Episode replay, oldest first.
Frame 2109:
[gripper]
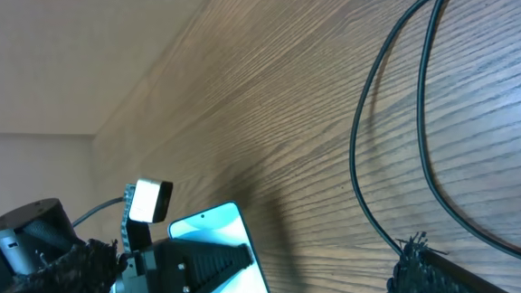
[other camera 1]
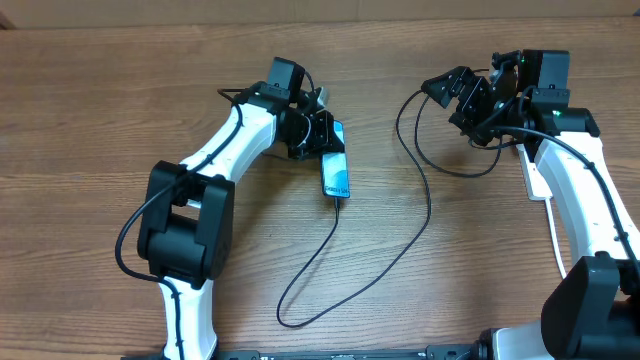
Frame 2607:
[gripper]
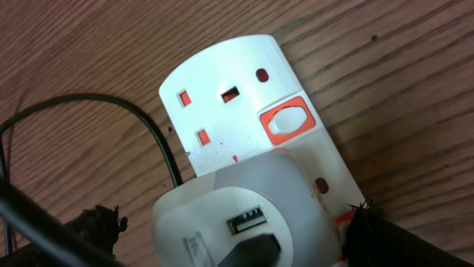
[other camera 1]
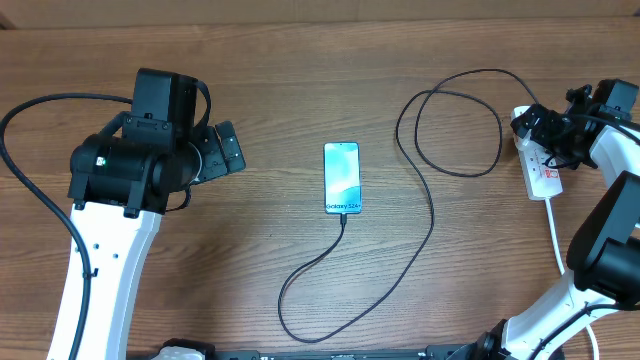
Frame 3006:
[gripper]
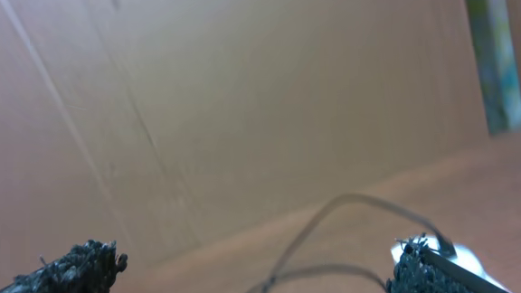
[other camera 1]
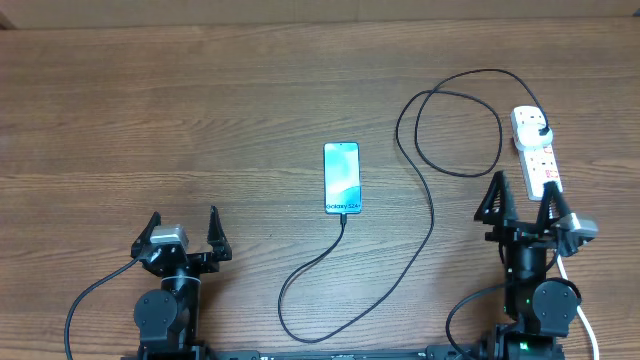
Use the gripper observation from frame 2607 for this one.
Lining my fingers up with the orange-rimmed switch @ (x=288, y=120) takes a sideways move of 0.024 meters right.
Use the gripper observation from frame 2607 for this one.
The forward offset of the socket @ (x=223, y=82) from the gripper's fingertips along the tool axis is 0.043 meters.
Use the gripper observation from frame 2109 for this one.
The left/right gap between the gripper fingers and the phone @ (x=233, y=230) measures 0.026 meters left.
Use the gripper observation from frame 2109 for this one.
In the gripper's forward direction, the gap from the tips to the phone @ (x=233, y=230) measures 0.158 meters.
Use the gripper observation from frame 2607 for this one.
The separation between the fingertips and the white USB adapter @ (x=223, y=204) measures 0.018 meters.
